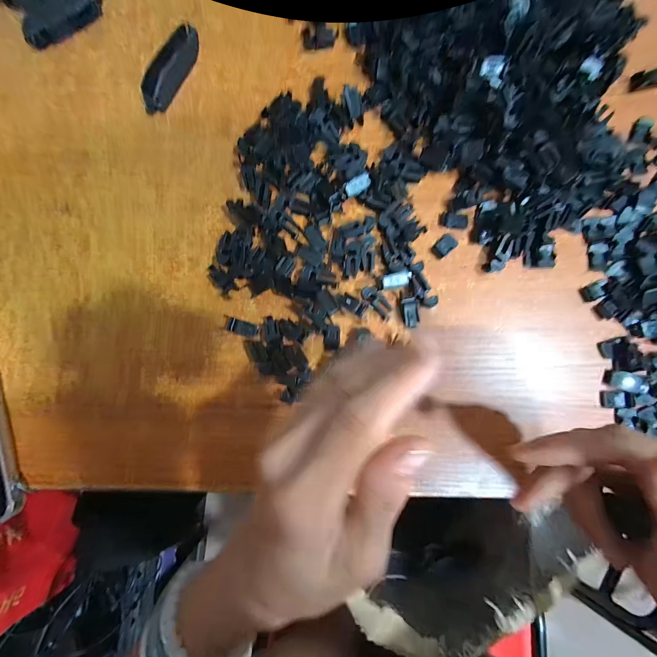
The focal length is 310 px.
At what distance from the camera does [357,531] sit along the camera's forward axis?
109 millimetres

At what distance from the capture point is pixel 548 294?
0.230 meters

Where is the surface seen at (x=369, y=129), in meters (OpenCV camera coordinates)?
(0.033, -0.161, 0.248)

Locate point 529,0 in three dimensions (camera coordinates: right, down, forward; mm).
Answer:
(140, -228, 213)

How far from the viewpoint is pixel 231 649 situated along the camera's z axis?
0.554 ft

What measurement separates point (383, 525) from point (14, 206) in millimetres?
364

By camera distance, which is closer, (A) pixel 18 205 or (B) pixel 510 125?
(B) pixel 510 125

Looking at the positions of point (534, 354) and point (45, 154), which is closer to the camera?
point (534, 354)

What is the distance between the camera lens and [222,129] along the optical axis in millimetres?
256

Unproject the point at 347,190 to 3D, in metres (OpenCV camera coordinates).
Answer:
(0.014, -0.103, 0.230)

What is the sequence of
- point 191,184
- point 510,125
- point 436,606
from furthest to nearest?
1. point 436,606
2. point 191,184
3. point 510,125

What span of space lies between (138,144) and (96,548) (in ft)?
1.921

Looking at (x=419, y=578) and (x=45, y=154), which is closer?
(x=45, y=154)

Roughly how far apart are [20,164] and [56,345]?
16.1cm

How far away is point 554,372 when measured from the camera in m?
0.226

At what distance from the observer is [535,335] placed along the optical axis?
229 millimetres

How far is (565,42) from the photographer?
219mm

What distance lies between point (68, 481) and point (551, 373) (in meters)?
0.373

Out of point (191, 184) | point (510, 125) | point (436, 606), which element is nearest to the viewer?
point (510, 125)

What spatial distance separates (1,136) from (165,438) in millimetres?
294

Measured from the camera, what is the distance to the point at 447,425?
8.86 inches

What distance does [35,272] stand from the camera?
255mm

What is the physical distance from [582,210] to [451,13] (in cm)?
17.6
